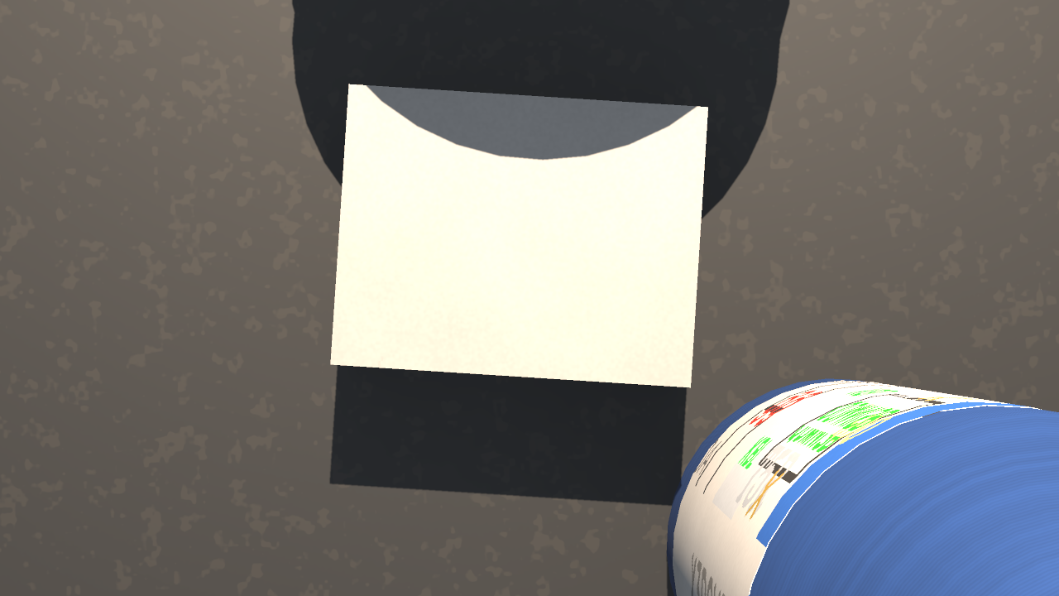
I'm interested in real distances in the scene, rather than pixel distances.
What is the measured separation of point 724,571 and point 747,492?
0.01 metres

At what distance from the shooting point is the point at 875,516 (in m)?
0.19

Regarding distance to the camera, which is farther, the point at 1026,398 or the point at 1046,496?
the point at 1026,398

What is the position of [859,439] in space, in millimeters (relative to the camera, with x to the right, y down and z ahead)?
(40, 17, 218)

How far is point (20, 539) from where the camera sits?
0.33 meters

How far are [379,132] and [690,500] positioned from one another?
80 mm

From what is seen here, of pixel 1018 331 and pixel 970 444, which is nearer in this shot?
pixel 970 444

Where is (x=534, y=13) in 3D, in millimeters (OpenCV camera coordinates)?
(1, -52, 330)

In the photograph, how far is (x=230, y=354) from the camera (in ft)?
1.08

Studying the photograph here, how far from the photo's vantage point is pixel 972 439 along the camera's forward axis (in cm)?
19.2

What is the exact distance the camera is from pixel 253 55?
0.33m

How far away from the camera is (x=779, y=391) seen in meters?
0.32

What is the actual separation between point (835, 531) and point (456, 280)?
0.12 meters

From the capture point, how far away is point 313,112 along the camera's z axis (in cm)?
33.0

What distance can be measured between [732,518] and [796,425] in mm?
20

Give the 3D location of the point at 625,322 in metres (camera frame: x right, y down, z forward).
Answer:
(0.016, 0.004, 0.301)

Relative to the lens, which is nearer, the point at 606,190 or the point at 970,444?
the point at 970,444

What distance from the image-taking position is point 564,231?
0.989 ft

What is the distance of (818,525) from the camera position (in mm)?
195

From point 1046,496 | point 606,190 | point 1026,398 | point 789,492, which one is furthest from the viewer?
point 1026,398

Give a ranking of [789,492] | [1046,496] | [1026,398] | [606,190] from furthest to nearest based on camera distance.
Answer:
[1026,398] > [606,190] > [789,492] > [1046,496]

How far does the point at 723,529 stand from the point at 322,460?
10.0 cm
